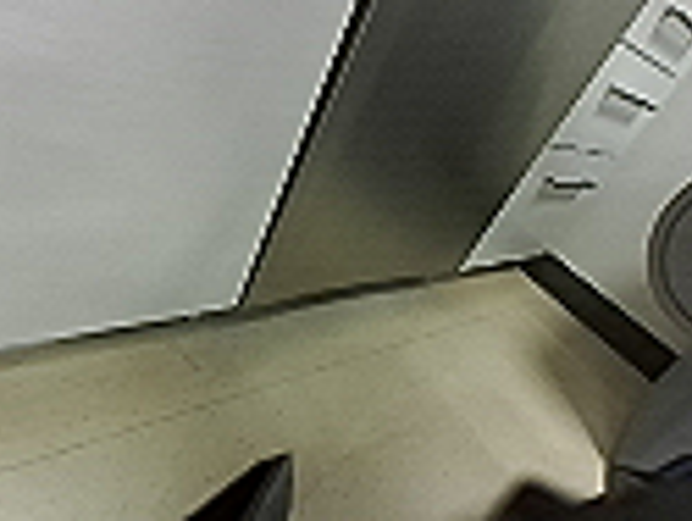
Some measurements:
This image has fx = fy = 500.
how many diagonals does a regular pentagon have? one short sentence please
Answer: a regular pentagon has five diagonals.
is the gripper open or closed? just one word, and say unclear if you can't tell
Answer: unclear
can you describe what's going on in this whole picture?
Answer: it's a tilted, blurry view of a pale tan floor meeting some upright surfaces. there's a big plain whitish panel on the left, a darker grey one in the middle, and a white thing on the right with small square details and part of a round shape. a few dark shapes poke in along the bottom edge.
The white panel at (80, 152) — depth? Round it.
Answer: approximately 52 cm
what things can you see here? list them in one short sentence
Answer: i can see a tan floor, a whitish panel, a dark grey panel, a white object with a round part, and some dark shapes at the bottom.
